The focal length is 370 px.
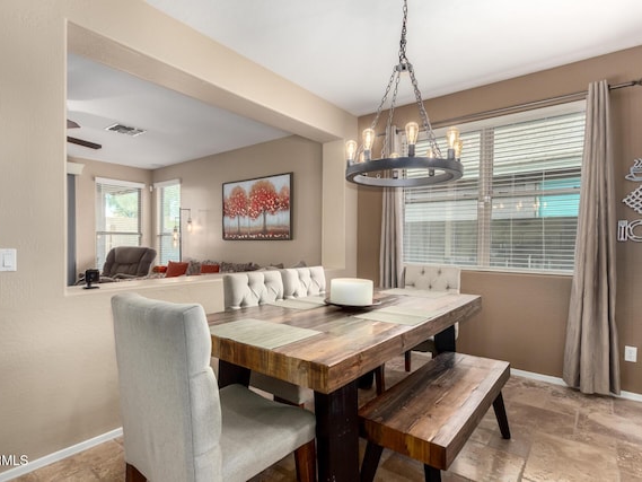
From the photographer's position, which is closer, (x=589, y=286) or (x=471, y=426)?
(x=471, y=426)

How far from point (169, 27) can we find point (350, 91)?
5.94 feet

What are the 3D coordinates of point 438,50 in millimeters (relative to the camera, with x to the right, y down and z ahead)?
(912, -1486, 2880)

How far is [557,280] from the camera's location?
3.14 metres

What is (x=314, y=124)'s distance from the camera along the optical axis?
3.65 metres

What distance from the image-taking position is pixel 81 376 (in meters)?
2.04

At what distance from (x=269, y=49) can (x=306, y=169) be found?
6.38 ft

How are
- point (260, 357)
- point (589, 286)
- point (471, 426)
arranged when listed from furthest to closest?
point (589, 286) → point (471, 426) → point (260, 357)

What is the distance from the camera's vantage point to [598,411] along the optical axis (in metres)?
2.64

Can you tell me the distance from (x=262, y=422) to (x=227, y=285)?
0.97 meters

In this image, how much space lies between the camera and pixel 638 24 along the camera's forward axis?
258 centimetres

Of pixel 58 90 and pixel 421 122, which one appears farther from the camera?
pixel 421 122

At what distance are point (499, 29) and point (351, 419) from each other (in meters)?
2.73

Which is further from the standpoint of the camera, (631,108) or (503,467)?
(631,108)

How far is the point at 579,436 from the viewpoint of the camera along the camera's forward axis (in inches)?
90.3

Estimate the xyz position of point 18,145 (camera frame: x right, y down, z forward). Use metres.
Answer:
(-1.52, -0.48, 1.78)

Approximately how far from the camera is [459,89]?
3.57 metres

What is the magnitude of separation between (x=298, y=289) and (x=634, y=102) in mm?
2896

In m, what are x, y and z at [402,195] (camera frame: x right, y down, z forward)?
(0.87, -0.48, 3.95)

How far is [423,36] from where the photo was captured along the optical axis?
2.69 metres

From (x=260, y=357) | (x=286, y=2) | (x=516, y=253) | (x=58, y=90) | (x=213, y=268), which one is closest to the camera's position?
(x=260, y=357)

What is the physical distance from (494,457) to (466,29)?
2744 mm

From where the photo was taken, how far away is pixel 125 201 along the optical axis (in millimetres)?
6756
